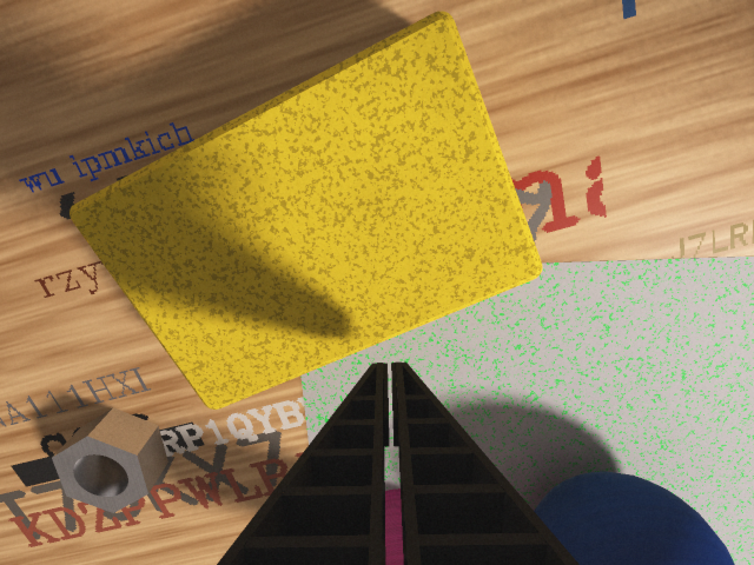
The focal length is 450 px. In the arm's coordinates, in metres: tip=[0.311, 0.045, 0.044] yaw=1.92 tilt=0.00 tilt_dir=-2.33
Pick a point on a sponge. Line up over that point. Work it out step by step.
Sponge: pixel (319, 219)
Spot straight below the gripper: (387, 301)
Offset right in the image ≈ -0.017 m
Offset up in the image ≈ 0.038 m
Image right, in the arm's axes = (cos(yaw), sin(yaw)) = (cos(1.92), sin(1.92)) = (-0.342, 0.940)
Image up, in the arm's axes = (-sin(yaw), cos(yaw)) = (-0.940, -0.342)
Move = offset right * image right + offset up * image up = -0.017 * (-0.342, 0.940) + 0.038 * (-0.940, -0.342) = (-0.030, -0.029) m
New position = tip + move = (0.311, 0.045) + (-0.030, -0.029) = (0.281, 0.016) m
Distance to move = sqrt((-0.030)^2 + (-0.029)^2) = 0.042 m
Lined up before moving (within 0.02 m)? 0.042 >= 0.02, so no
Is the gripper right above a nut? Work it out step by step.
Nut: pixel (103, 472)
Spot straight below the gripper: (387, 301)
Offset right in the image ≈ -0.116 m
Offset up in the image ≈ -0.068 m
Image right, in the arm's axes = (cos(yaw), sin(yaw)) = (cos(1.92), sin(1.92)) = (-0.342, 0.940)
Image up, in the arm's axes = (-sin(yaw), cos(yaw)) = (-0.940, -0.342)
Move = offset right * image right + offset up * image up = -0.116 * (-0.342, 0.940) + (-0.068) * (-0.940, -0.342) = (0.104, -0.086) m
New position = tip + move = (0.311, 0.045) + (0.104, -0.086) = (0.415, -0.041) m
Distance to move = sqrt(0.104^2 + (-0.086)^2) = 0.135 m
Lined up (within 0.02 m)? 0.135 >= 0.02, so no
